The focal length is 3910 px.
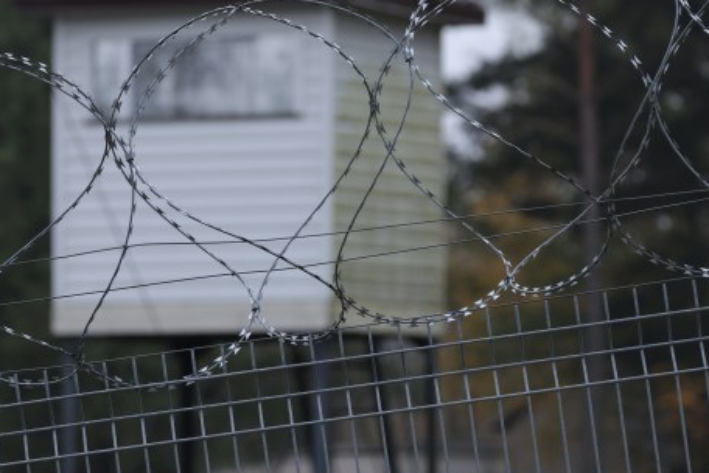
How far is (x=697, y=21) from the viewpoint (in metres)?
9.57

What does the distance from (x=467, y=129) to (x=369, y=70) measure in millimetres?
25036

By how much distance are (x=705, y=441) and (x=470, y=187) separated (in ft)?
26.4

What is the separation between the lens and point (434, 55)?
33.0 meters

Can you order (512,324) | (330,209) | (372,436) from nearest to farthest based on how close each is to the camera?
1. (330,209)
2. (372,436)
3. (512,324)

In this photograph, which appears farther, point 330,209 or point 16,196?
point 16,196

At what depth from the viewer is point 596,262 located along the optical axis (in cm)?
959

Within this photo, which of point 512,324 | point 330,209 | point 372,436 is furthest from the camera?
point 512,324

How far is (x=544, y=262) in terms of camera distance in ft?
185

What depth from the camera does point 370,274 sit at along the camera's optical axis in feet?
97.7

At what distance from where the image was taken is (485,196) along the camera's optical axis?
5668 centimetres

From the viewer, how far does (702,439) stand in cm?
4904

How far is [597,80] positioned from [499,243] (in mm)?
6432

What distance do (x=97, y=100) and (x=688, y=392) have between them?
24091 millimetres

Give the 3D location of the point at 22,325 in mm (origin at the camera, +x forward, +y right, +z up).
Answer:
(43834, -3729, -1005)

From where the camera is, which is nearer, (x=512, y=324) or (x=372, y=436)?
(x=372, y=436)

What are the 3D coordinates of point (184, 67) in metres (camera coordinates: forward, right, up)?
(30.22, -1.32, 1.31)

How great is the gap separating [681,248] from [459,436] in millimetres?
3828

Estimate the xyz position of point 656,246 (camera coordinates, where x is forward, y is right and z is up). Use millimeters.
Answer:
(50658, 3913, -131)

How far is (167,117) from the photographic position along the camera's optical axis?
30.1 meters

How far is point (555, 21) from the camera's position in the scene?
54.5 m

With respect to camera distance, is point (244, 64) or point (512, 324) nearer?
point (244, 64)

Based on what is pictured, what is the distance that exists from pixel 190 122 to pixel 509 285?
819 inches
